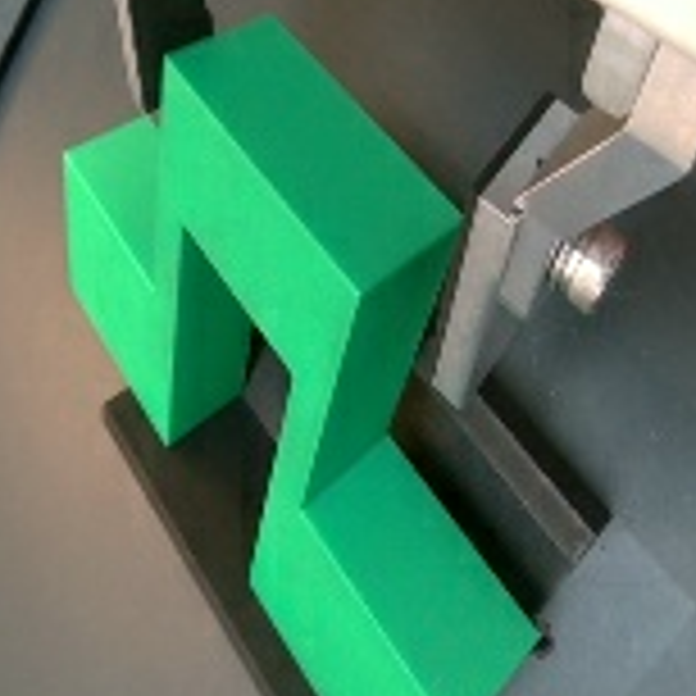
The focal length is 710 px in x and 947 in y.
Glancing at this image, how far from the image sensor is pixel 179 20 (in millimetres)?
153

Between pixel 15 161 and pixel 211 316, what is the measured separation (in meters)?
0.15

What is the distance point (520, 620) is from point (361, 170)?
0.09 metres

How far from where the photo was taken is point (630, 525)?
193 mm

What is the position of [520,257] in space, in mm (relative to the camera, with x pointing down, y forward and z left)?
(-11, 114, -27)

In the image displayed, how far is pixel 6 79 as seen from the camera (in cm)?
30.0

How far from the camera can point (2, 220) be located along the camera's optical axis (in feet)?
0.97

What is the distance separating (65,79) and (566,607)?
0.24 meters

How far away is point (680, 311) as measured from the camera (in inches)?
7.55

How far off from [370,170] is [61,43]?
20.3 centimetres

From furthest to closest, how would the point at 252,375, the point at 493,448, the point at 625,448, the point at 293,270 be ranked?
the point at 252,375
the point at 625,448
the point at 493,448
the point at 293,270

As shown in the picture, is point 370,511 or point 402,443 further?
point 402,443

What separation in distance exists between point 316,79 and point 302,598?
94mm

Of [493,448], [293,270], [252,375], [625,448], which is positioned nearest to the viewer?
[293,270]

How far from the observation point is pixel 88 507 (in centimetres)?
26.5

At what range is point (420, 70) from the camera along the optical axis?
224 mm

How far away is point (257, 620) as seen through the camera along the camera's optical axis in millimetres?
197

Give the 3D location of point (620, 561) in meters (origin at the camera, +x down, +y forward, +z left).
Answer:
(0.042, 0.193, -0.070)

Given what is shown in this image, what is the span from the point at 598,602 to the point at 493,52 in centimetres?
12.0

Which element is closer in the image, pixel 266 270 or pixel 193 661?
pixel 266 270

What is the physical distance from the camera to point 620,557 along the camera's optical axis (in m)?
0.19

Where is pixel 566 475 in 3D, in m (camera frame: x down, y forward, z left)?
(0.023, 0.176, -0.052)

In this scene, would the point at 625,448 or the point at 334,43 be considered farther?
the point at 334,43
